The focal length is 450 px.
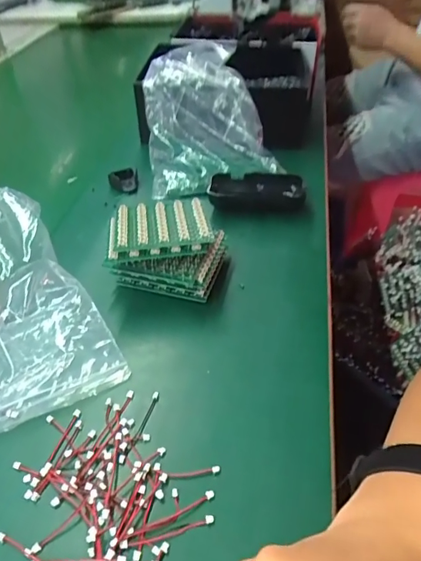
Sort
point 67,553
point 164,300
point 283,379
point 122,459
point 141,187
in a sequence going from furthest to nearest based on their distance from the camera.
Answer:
point 141,187 > point 164,300 > point 283,379 > point 122,459 > point 67,553

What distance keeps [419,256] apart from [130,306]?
61.7 cm

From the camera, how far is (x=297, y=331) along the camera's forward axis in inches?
15.79

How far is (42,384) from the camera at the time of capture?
0.36 m

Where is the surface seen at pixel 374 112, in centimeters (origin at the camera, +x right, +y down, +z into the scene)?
(40.9, -42.0, 111.9)

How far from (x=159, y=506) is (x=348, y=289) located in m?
0.70

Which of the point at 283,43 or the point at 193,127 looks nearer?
the point at 193,127

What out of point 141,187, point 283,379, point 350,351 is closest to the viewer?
point 283,379

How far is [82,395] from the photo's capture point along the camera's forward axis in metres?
0.35

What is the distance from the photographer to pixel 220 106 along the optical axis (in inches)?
23.23

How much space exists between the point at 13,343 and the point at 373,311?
0.70m

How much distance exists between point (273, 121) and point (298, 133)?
6.5 centimetres

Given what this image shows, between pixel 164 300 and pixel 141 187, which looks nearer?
pixel 164 300

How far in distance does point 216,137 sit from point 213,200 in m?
0.12

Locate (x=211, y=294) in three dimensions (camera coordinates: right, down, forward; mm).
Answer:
(1, 13, 418)

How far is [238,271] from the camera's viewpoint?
0.45 m

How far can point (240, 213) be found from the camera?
52.6 cm

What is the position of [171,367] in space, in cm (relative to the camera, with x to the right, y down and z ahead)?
(-3.1, 7.0, 36.5)

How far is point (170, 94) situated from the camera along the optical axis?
0.60 metres

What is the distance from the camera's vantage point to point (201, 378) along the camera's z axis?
1.173ft

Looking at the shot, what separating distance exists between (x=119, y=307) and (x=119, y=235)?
7.1cm

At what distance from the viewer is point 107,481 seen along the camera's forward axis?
0.970 feet
